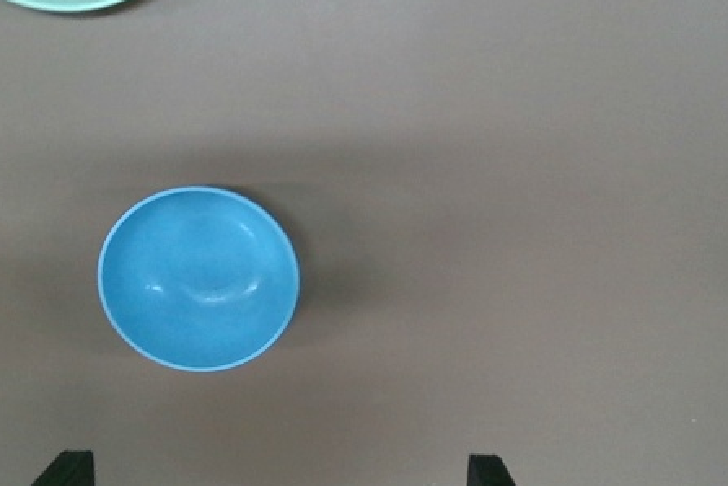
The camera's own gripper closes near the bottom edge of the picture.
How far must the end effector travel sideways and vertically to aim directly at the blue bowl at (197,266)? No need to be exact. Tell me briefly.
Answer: Slide 8 cm left and 1 cm up.
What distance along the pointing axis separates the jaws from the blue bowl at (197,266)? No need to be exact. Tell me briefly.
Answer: 31 cm in the pointing direction.
